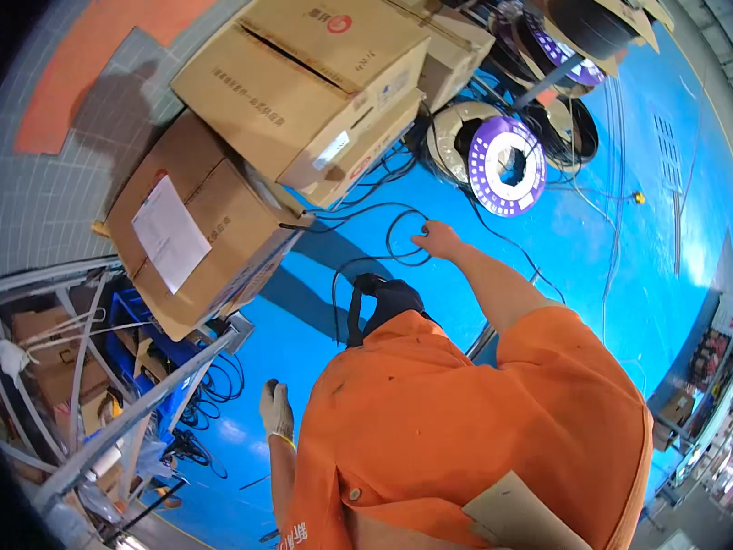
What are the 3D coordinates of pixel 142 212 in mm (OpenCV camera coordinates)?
(-706, -185, 652)

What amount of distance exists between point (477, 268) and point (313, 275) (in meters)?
0.917

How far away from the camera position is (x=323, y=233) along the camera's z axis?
1224 millimetres

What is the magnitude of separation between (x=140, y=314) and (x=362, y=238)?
3.335ft

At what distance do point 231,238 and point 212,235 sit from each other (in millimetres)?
64

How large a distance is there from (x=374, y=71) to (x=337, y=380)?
2.048 ft

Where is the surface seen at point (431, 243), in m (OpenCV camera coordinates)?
(0.128, -0.063, 0.546)

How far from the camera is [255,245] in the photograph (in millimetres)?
688

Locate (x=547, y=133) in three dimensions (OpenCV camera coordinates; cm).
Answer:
(90.0, -71.9, 106.9)

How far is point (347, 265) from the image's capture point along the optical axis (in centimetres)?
124.5

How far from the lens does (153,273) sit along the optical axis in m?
0.680

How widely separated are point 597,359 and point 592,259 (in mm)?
1544

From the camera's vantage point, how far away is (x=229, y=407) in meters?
1.326

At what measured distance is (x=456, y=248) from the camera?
504 mm

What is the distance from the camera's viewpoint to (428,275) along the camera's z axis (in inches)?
50.18

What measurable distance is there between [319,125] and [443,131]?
2.474 ft

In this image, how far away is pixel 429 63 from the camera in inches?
30.32

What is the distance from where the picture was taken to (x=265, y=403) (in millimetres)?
528
